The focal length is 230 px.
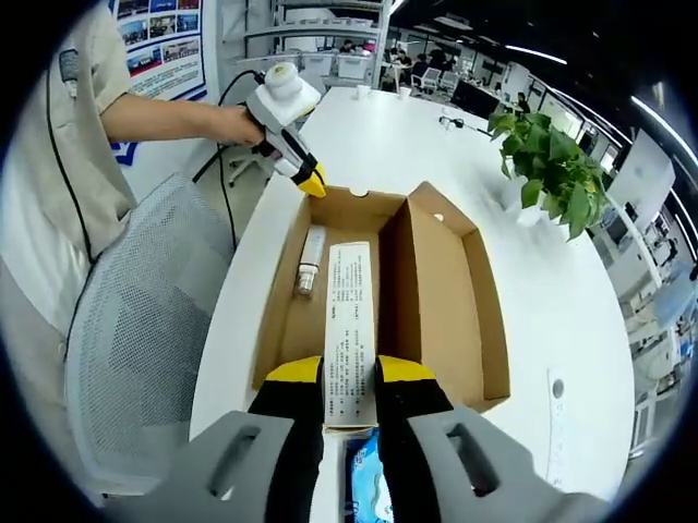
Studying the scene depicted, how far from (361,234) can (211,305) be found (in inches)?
11.18

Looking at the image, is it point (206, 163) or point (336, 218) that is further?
point (206, 163)

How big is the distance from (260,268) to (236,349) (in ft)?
0.43

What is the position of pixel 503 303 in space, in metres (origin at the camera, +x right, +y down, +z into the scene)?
(0.277, 0.083, 0.344)

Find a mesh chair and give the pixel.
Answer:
[142,327]

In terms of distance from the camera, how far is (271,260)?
353 millimetres

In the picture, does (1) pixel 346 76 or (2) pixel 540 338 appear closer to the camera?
(2) pixel 540 338

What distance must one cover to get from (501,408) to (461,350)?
0.459ft

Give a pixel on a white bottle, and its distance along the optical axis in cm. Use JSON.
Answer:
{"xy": [310, 259], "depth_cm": 32.3}

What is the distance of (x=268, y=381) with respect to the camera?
8.3 centimetres

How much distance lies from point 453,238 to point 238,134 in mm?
370

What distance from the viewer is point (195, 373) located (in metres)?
0.26

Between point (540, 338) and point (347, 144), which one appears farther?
point (347, 144)

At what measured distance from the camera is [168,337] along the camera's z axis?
229 mm

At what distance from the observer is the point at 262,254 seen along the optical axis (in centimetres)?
35.8

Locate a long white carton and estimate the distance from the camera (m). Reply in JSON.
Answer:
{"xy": [349, 327], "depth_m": 0.123}

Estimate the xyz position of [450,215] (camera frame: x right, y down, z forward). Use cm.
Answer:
(17.3, -7.3, 36.5)

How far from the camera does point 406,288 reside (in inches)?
10.95

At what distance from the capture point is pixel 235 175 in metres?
1.60

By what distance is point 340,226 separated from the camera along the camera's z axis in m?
0.39

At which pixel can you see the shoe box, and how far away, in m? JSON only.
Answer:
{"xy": [384, 293], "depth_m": 0.334}
